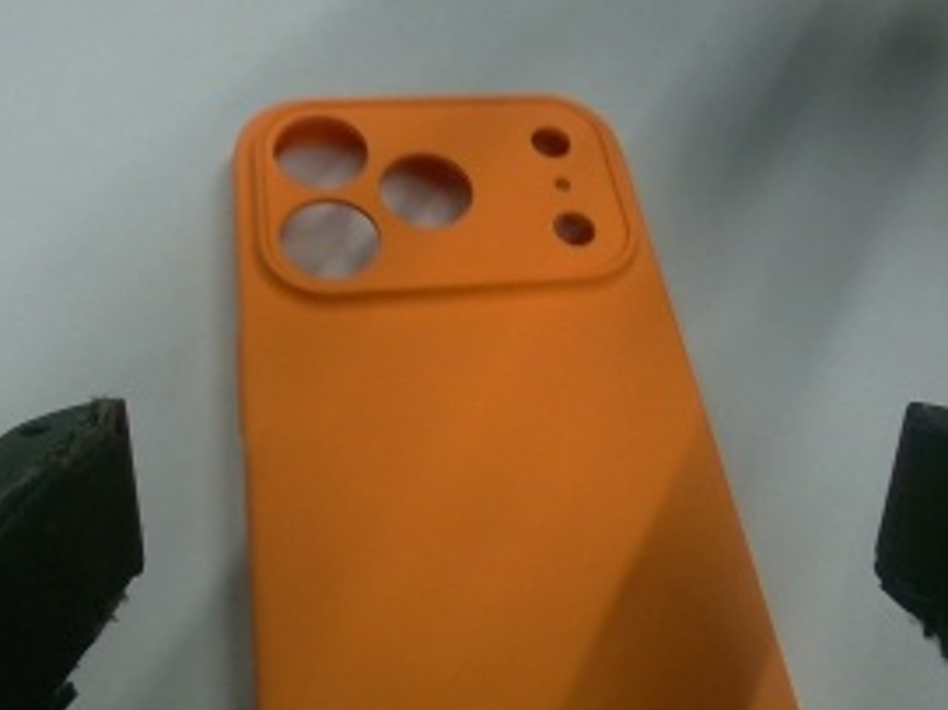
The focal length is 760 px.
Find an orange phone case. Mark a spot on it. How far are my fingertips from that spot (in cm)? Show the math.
Where the fingertips would meet: pixel (505, 428), depth ~ 11.4 cm
Orange phone case: pixel (487, 484), depth ~ 11.6 cm
Ahead = object depth - fingertip depth = 11.6 - 11.4 = 0.2 cm
Right of the fingertips ~ -0.2 cm
Down from the fingertips ~ 0.9 cm
Total distance = sqrt(ahead**2 + right**2 + down**2) = sqrt(0.2**2 + (-0.2)**2 + 0.9**2) = 0.9 cm
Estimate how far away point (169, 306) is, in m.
0.136
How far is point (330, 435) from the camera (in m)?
0.116
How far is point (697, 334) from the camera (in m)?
0.146
